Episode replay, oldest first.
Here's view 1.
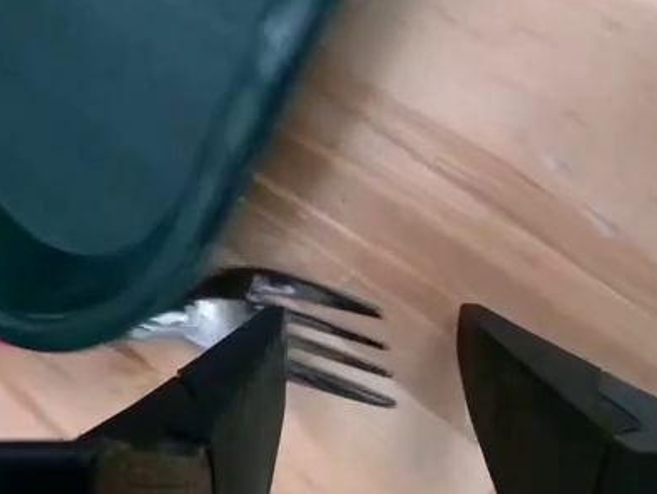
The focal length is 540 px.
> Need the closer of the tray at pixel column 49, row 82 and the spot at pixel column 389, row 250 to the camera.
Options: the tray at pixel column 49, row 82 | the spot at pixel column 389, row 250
the spot at pixel column 389, row 250
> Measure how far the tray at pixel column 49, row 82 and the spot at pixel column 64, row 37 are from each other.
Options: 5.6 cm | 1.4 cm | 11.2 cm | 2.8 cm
1.4 cm
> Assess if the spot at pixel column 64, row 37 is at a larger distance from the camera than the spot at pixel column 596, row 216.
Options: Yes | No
Yes
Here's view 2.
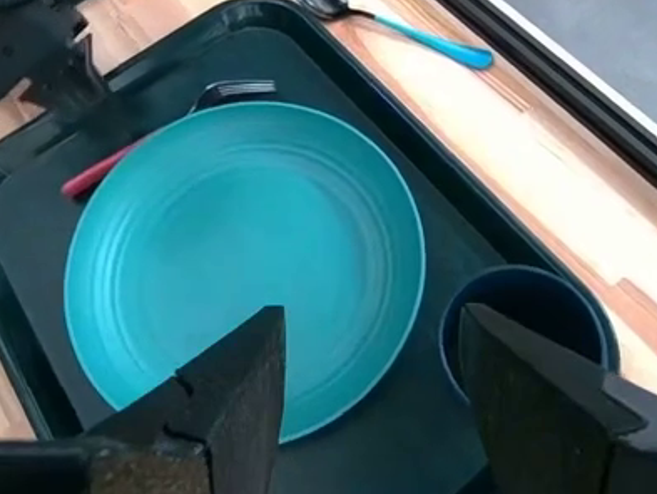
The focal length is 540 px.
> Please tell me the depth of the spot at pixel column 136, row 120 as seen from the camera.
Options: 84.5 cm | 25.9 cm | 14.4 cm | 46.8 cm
46.8 cm
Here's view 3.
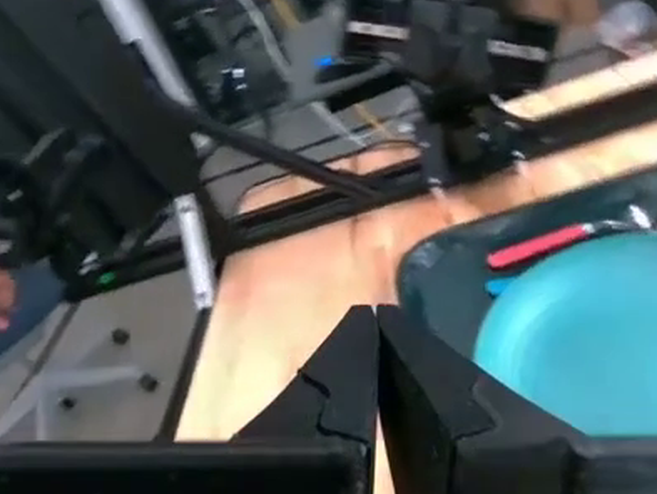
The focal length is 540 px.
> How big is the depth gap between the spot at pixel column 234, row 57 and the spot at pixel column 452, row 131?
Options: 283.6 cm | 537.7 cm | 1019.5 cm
283.6 cm
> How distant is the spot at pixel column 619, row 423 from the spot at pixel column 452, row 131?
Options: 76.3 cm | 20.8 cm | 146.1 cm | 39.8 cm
39.8 cm
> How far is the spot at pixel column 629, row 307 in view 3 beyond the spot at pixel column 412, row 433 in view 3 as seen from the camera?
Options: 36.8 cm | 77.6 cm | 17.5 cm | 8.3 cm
36.8 cm
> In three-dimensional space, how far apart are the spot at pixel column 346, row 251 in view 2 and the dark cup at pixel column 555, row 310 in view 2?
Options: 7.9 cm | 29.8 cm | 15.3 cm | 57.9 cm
15.3 cm
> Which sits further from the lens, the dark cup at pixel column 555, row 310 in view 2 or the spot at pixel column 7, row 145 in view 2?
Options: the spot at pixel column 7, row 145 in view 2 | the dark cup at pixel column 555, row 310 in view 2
the spot at pixel column 7, row 145 in view 2
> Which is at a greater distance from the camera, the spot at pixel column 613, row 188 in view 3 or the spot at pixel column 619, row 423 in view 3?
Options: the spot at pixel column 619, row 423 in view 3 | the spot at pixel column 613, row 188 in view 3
the spot at pixel column 613, row 188 in view 3
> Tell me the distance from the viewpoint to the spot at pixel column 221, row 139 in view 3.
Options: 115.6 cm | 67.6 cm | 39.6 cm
67.6 cm
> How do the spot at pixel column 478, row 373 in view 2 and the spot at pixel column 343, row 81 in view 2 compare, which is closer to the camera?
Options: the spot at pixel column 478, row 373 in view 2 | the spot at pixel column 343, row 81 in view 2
the spot at pixel column 478, row 373 in view 2
